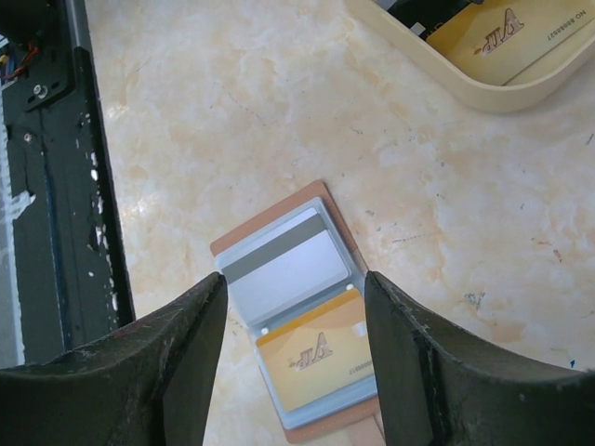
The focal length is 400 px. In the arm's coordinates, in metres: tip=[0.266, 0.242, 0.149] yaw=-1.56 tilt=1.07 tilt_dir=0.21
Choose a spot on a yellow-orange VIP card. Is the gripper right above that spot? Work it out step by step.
Yellow-orange VIP card: at (315, 353)
Going straight down, the gripper lands at: (365, 286)
Gap right in the image ≈ -0.033 m
Gap up in the image ≈ -0.045 m
Image right, in the arm's axes = (cos(yaw), sin(yaw)) = (cos(-1.56), sin(-1.56)) = (0.011, -1.000)
Image up, in the arm's axes = (-sin(yaw), cos(yaw)) = (1.000, 0.011)
Move = gap right * image right + gap up * image up = -0.033 * (0.011, -1.000) + (-0.045) * (1.000, 0.011) = (-0.045, 0.033) m
Goal = tip + move = (0.266, 0.242) + (-0.045, 0.033) = (0.221, 0.275) m
Length of the move = sqrt((-0.045)^2 + 0.033^2) = 0.056 m
Lined up (within 0.02 m)? 0.056 >= 0.02, so no
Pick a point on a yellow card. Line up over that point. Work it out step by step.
Yellow card: at (498, 36)
Going straight down, the gripper lands at: (365, 286)
Gap right in the image ≈ 0.093 m
Gap up in the image ≈ 0.156 m
Image right, in the arm's axes = (cos(yaw), sin(yaw)) = (cos(-1.56), sin(-1.56)) = (0.011, -1.000)
Image up, in the arm's axes = (-sin(yaw), cos(yaw)) = (1.000, 0.011)
Move = gap right * image right + gap up * image up = 0.093 * (0.011, -1.000) + 0.156 * (1.000, 0.011) = (0.157, -0.091) m
Goal = tip + move = (0.266, 0.242) + (0.157, -0.091) = (0.423, 0.151) m
Length of the move = sqrt(0.157^2 + (-0.091)^2) = 0.181 m
Lined up already (within 0.02 m)? 0.181 >= 0.02, so no
